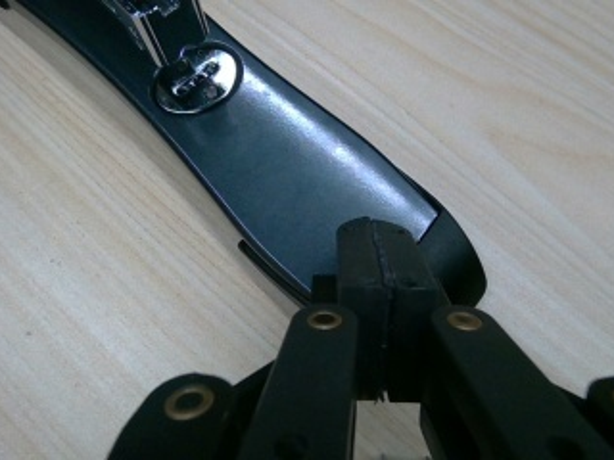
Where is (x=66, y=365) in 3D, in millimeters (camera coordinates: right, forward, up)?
(-68, 121, -38)

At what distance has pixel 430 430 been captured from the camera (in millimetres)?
73

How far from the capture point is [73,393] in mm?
119

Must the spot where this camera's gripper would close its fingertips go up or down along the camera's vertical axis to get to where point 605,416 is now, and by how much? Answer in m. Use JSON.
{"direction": "down", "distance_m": 0.016}

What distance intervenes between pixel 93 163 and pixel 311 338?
0.361 ft

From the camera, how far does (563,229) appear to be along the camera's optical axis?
0.426 feet

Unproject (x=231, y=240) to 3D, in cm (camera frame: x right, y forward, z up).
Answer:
(-2.3, 13.1, -0.3)

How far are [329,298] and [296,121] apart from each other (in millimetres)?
63

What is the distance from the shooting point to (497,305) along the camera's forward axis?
0.123 meters

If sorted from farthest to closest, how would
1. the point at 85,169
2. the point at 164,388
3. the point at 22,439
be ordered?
1. the point at 85,169
2. the point at 22,439
3. the point at 164,388

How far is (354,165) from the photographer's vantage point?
0.396 ft

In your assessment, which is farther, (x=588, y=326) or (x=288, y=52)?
(x=288, y=52)

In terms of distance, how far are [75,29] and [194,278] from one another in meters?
0.090

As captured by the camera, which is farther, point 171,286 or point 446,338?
point 171,286

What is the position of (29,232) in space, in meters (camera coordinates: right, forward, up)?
(-0.086, 0.134, -0.001)

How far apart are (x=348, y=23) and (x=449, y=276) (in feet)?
0.359

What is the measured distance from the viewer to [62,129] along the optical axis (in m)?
0.145

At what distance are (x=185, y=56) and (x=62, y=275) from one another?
0.075 meters

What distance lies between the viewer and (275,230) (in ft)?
0.383

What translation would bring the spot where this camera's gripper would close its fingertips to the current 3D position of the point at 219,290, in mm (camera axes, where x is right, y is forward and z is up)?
(-42, 15, -10)

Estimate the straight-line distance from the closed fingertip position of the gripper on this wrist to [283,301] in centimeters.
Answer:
2.9

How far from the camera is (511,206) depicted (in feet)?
0.435

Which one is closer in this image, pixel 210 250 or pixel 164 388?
pixel 164 388

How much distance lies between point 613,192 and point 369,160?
0.282 feet

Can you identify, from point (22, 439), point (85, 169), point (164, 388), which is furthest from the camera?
point (85, 169)

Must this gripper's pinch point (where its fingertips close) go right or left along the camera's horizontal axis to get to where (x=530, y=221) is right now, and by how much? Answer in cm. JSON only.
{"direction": "right", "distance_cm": 5.7}

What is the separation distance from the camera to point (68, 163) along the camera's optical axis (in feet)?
0.463
